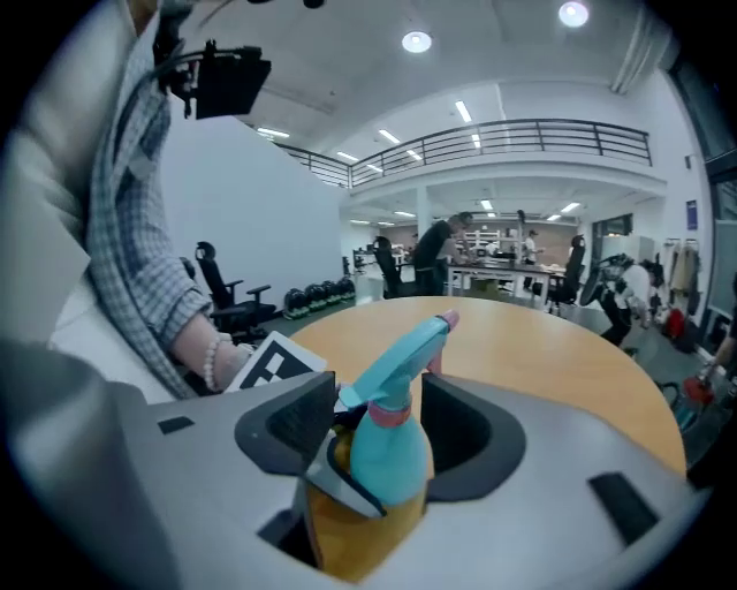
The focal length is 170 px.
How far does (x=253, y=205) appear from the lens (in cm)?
201.4

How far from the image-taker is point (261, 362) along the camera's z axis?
140 mm

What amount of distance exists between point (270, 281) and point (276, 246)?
0.555 metres

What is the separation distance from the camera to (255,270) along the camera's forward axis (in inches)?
85.82

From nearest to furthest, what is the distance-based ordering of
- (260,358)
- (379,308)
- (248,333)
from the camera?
(260,358)
(379,308)
(248,333)

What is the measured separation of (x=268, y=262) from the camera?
92.06 inches

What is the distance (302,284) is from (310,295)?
0.266 meters

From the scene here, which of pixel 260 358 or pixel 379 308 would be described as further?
pixel 379 308

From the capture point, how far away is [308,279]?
2941 millimetres

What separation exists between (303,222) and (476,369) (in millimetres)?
3089

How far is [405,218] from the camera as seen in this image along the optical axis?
4.937 m

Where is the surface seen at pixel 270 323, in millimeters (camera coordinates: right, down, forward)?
(-1600, 491, 2447)

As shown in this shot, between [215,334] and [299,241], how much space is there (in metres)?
2.908

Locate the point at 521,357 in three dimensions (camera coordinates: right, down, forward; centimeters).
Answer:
(37.6, 16.8, 34.7)

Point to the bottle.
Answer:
(389,455)

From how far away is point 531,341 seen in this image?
1.317ft

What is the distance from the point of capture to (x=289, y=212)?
2.496 metres

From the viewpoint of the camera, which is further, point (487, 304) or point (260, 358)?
point (487, 304)
